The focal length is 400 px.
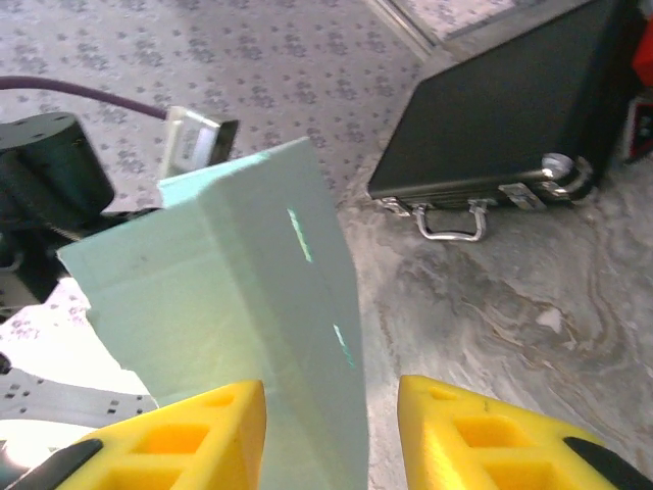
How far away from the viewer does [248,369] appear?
108mm

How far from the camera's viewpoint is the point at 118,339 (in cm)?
10.7

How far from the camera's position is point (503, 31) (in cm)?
62.0

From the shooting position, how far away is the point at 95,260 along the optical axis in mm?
99

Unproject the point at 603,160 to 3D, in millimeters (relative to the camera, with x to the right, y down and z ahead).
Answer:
(236, -73, 338)

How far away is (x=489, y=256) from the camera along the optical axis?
41.1 cm

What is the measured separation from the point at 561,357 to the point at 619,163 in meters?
0.18

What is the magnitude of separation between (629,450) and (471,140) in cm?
30.0

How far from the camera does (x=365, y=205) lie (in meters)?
0.70

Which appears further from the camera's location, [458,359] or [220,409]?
[458,359]

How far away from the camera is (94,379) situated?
0.68 m

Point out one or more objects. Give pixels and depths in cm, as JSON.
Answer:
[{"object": "folded wall", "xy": [277, 306], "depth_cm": 11.1}]

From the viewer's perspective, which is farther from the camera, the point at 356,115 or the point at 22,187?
the point at 356,115

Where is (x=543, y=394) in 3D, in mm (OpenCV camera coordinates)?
(163, 113, 299)

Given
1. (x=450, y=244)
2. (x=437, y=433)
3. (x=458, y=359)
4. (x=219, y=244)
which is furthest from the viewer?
(x=450, y=244)

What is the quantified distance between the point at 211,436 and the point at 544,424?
56mm

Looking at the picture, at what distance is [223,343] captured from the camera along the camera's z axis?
105 millimetres

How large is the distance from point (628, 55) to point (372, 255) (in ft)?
1.20
